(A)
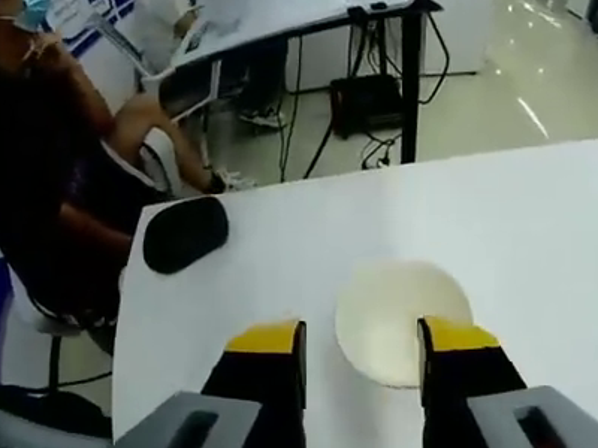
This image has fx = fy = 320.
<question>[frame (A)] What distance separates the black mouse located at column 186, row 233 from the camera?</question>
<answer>29.5cm, roughly.</answer>
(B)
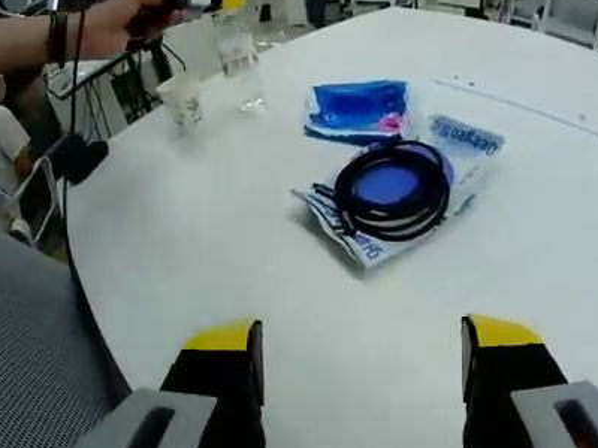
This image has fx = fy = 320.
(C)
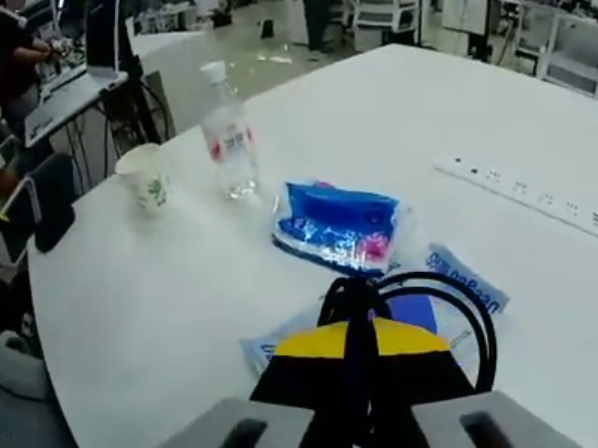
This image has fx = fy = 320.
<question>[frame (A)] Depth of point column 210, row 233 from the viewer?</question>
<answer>Point column 210, row 233 sits about 29.1cm away.</answer>
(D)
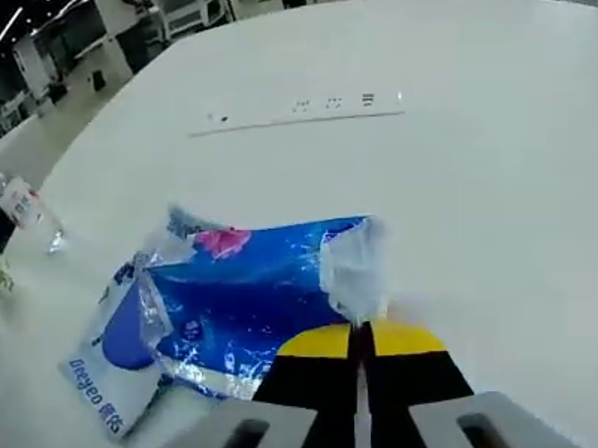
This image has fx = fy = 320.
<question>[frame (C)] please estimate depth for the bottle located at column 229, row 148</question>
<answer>The depth is 36.6cm.</answer>
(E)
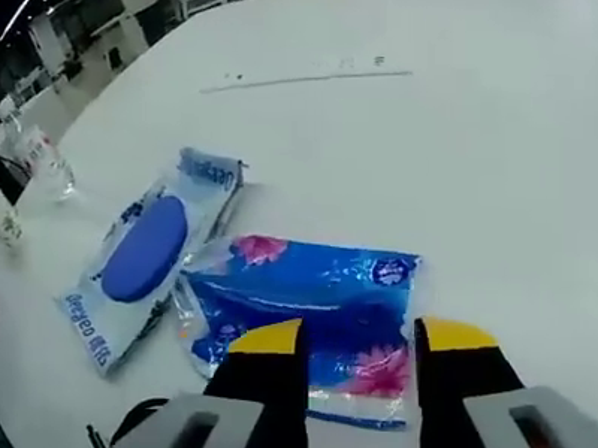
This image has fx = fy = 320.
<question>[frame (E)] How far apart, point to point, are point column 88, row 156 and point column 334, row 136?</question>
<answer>Roughly 48.3cm in a straight line.</answer>
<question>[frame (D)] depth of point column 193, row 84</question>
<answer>Close to 55.3cm.</answer>
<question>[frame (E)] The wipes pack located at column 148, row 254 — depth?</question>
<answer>Roughly 27.7cm.</answer>
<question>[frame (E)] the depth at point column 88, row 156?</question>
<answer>50.1cm or so.</answer>
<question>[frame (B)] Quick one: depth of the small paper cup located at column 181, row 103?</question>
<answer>About 42.3cm from the camera.</answer>
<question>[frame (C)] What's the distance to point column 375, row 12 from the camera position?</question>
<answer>228.8cm.</answer>
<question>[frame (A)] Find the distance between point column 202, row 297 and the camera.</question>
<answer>27.1cm, roughly.</answer>
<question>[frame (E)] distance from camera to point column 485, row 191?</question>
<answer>Somewhere near 22.3cm.</answer>
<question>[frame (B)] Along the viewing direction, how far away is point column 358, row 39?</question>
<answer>Somewhere near 66.3cm.</answer>
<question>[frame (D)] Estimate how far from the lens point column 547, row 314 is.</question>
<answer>The depth is 15.0cm.</answer>
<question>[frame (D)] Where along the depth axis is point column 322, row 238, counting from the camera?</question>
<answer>Its depth is about 13.2cm.</answer>
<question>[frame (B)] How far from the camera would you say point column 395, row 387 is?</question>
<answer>I'd estimate 17.7cm.</answer>
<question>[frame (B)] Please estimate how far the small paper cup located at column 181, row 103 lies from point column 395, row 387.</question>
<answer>Approximately 44.0cm.</answer>
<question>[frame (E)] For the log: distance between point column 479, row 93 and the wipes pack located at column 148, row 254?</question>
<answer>~38.9cm</answer>
